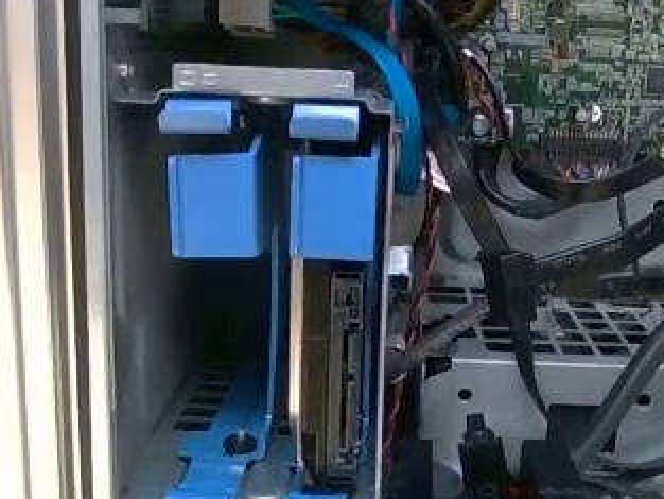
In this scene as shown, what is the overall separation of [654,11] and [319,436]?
0.214 m

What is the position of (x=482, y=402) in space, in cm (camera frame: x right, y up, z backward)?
(5.1, -5.1, -28.0)

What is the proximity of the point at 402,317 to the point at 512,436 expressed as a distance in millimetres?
59

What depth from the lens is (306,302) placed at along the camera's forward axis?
0.728ft

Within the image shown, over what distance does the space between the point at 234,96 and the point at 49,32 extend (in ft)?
0.615

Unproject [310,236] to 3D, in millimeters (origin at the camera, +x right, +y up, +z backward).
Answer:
(-5, 3, -212)

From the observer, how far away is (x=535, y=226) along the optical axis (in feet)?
1.147

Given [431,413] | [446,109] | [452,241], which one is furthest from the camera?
[452,241]

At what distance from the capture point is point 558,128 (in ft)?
1.084

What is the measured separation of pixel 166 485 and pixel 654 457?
15.9 cm

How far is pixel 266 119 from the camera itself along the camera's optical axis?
0.719ft

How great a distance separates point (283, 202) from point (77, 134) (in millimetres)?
62

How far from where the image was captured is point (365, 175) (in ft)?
0.681

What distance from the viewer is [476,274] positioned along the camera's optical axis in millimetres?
363

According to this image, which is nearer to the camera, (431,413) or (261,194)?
(261,194)

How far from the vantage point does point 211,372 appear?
0.315 m

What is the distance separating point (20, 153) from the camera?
374mm

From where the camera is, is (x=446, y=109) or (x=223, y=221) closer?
(x=223, y=221)

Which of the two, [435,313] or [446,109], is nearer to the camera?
[446,109]

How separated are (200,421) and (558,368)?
0.389 feet

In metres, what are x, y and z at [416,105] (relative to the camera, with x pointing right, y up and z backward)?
(0.025, 0.043, -0.246)

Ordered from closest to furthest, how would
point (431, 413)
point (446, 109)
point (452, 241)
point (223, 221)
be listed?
1. point (223, 221)
2. point (446, 109)
3. point (431, 413)
4. point (452, 241)

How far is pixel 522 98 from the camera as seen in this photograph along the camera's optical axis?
13.03 inches
